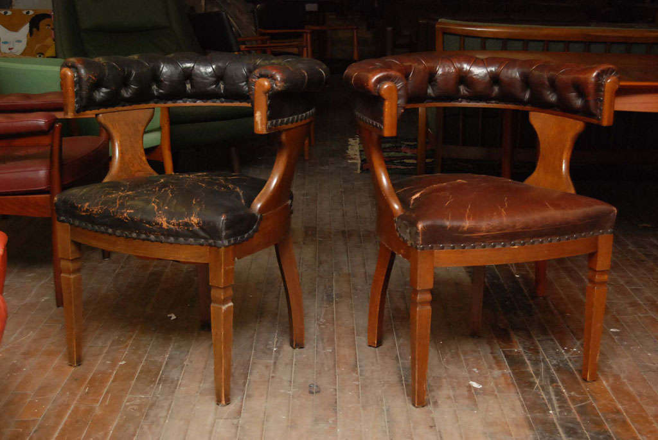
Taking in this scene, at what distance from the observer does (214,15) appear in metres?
4.56

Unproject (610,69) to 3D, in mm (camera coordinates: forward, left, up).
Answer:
(1879, -745, 398)

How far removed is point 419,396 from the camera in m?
1.85

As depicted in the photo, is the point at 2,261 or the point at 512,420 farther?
the point at 512,420

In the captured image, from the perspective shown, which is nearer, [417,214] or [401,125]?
[417,214]

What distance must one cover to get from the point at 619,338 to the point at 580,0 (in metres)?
7.53

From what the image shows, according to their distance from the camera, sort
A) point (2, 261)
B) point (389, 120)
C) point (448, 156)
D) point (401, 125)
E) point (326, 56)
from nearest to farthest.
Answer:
point (2, 261) → point (389, 120) → point (448, 156) → point (401, 125) → point (326, 56)

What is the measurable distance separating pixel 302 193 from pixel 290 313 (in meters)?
1.79

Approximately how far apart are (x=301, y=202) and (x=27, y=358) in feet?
6.14

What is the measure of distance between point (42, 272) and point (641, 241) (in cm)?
253

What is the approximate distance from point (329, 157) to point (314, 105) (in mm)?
2725

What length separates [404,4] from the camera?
8039mm

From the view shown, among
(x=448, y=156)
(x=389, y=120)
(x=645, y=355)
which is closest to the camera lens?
(x=389, y=120)

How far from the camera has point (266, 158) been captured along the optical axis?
472 centimetres

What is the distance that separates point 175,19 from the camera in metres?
4.44

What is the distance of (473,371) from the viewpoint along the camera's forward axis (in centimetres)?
205

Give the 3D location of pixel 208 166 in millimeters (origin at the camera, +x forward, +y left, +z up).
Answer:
(4469, 758, 340)

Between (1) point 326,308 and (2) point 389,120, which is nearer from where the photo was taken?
(2) point 389,120

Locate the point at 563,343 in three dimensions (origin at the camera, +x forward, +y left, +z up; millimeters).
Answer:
(2221, -732, -386)

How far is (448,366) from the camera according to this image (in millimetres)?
2080

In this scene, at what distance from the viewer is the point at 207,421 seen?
5.91ft

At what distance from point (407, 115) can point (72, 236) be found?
186 inches

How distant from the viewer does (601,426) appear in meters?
1.77
